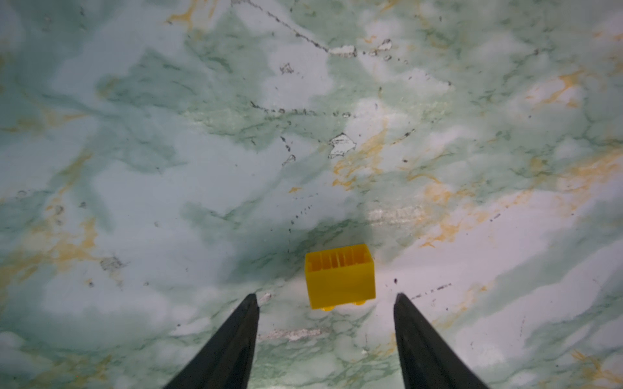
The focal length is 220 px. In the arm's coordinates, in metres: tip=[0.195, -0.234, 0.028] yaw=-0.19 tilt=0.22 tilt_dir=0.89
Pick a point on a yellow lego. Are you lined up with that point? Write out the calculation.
Yellow lego: pixel (338, 269)
Going straight down, the gripper lands at: (320, 294)
Offset right in the image ≈ 0.008 m
Offset up in the image ≈ 0.012 m
Image right, in the arm's axes = (cos(yaw), sin(yaw)) = (cos(-0.19), sin(-0.19)) = (0.982, -0.189)
Image up, in the arm's axes = (-sin(yaw), cos(yaw)) = (0.189, 0.982)
Move = offset right × image right + offset up × image up = 0.008 × (0.982, -0.189) + 0.012 × (0.189, 0.982) = (0.010, 0.010) m
Goal = tip + move = (0.195, -0.234) + (0.010, 0.010) = (0.205, -0.224) m
Length of the move = √(0.010² + 0.010²) = 0.014 m
Lined up (within 0.02 m)? 0.014 < 0.02, so yes
